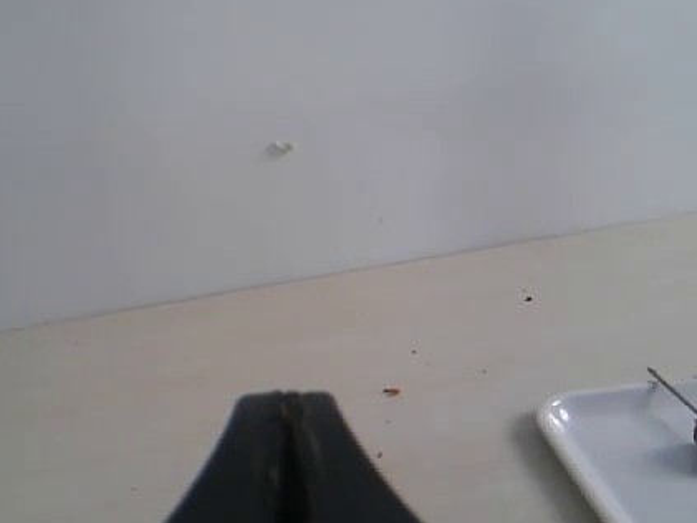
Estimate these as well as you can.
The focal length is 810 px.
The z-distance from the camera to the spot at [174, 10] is 23 inches.
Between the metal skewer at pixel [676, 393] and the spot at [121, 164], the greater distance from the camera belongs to the spot at [121, 164].
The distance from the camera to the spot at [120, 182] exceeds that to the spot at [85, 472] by 6 inches.
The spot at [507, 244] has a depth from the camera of 30 inches.
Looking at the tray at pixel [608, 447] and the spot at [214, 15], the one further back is the spot at [214, 15].
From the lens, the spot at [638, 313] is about 24 inches away.
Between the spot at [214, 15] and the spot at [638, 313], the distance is 15 inches.
